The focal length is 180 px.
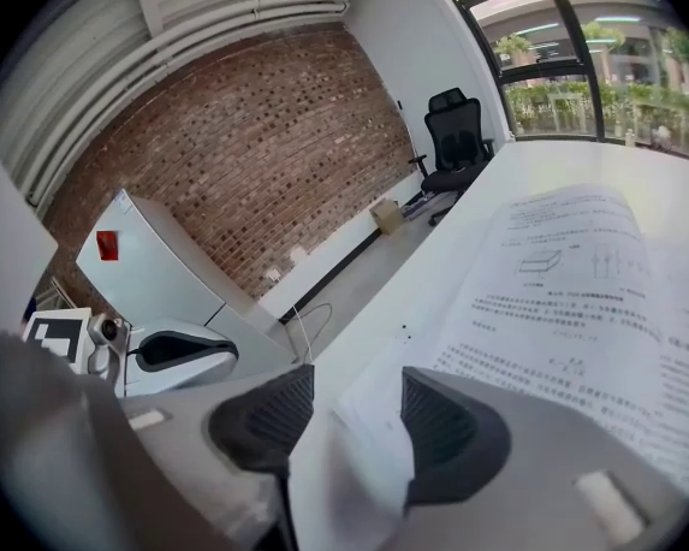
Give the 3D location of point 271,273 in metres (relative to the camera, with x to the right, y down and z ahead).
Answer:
(-0.690, -0.018, 1.656)

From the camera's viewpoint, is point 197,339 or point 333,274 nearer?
point 197,339

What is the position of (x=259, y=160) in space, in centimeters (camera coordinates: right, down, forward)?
(-73.1, -96.9, 132.6)

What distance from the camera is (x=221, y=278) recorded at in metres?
1.256

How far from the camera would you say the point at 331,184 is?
1.673 metres

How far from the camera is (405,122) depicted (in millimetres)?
1767

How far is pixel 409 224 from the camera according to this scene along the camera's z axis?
1864mm

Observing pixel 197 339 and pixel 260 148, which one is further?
pixel 260 148

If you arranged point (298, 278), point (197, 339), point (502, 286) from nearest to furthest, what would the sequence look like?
point (502, 286) < point (197, 339) < point (298, 278)

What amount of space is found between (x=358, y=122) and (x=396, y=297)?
2151 millimetres

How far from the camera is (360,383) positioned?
0.449ft

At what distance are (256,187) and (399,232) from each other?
1445mm

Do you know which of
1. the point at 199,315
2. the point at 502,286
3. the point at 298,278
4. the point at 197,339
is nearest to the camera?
the point at 502,286

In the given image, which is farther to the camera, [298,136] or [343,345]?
[298,136]

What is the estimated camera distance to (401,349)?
5.52 inches

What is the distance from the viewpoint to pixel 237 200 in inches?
53.02

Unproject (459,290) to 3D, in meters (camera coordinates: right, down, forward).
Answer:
(0.104, 0.013, 0.146)

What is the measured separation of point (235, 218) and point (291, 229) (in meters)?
0.501

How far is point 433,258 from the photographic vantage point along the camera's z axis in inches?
7.67

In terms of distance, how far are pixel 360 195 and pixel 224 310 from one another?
1627 mm

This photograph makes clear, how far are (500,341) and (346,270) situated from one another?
71.48 inches

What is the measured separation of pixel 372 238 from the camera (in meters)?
2.027

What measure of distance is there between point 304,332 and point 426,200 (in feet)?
6.521
